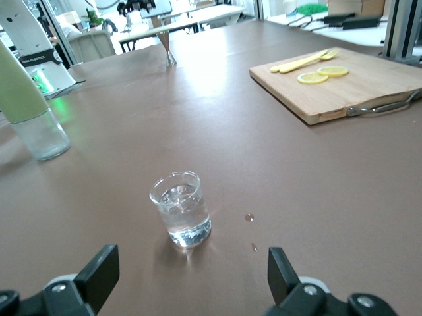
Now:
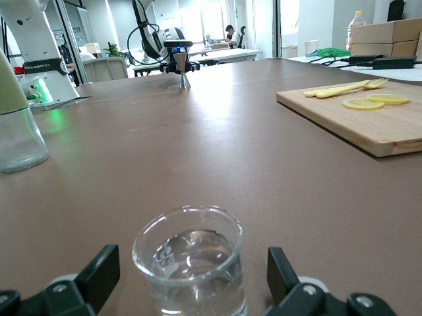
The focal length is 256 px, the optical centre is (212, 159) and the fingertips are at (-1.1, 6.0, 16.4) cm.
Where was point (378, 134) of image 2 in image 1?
[312, 107]
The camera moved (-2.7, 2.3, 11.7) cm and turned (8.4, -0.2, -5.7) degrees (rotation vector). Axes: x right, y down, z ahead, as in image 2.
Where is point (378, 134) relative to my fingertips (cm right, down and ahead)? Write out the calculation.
Match in image 1: (312, 107)
Lens distortion: small
Without the rotation = (312, 107) rotated by (-8.4, 0.2, 5.7) degrees = (314, 155)
Shift in x = 314 - 378 = -64 px
Pixels from centre = 314 - 212 = 102 px
Depth = (focal length * move right - pixels from centre * move ahead) / shift = (256 * (-2.7) - 102 * 11.7) / (-64) = (-691.2 - 1193.4) / (-64) = -1884.6 / (-64) = 29.4 cm
Right of the camera: about 19.3 cm
Down from the camera: about -2.8 cm
Offset = (right, down, depth) - fingertips = (19.3, -2.8, 29.4) - (-1.1, 6.0, 16.4) = (20.4, -8.8, 13.0) cm
Between the fingers? no
